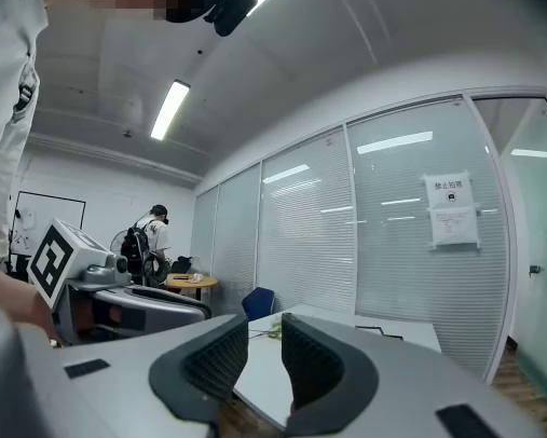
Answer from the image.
From where this photo was taken, how far away is the spot at pixel 158,142? Round it.
=> 3.0 meters.
depth from camera for the spot at pixel 309,180
Round it.
=> 1.6 meters.
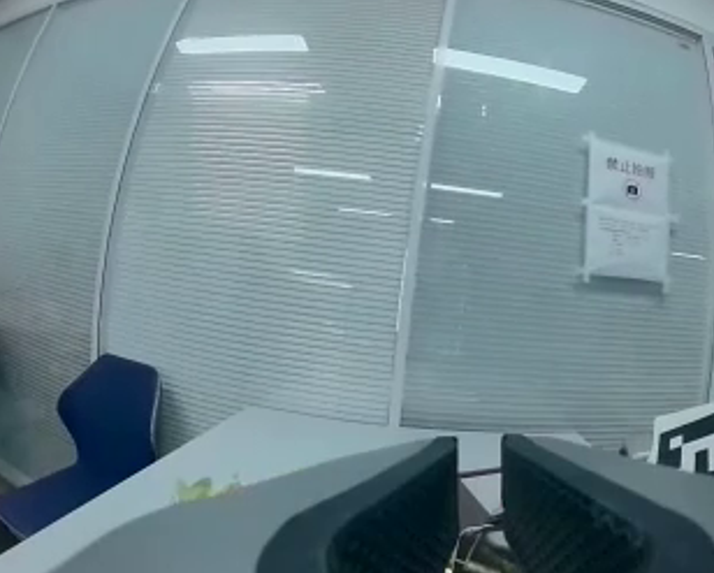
From where this photo was taken, how far away is the spot at pixel 181,112? Round it.
=> 1.2 meters.
depth from camera for the spot at pixel 270,33
Round it.
=> 1.2 meters.
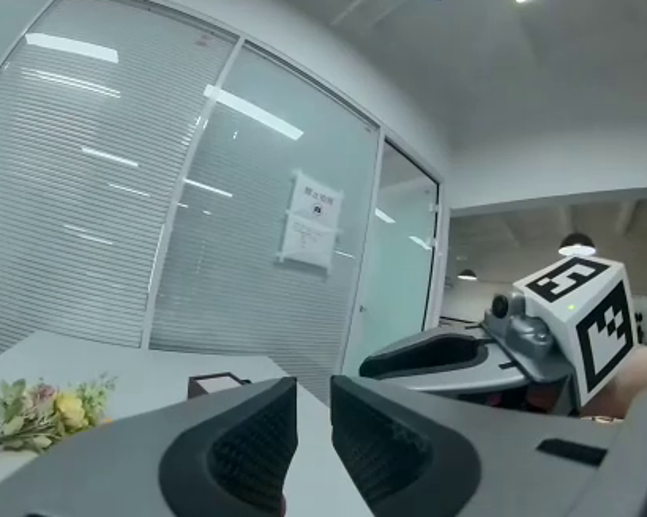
From where this photo was taken, how far away is the spot at pixel 193,205? Round it.
=> 0.9 meters.
depth from camera for the spot at pixel 191,210
Round it.
=> 0.9 meters.
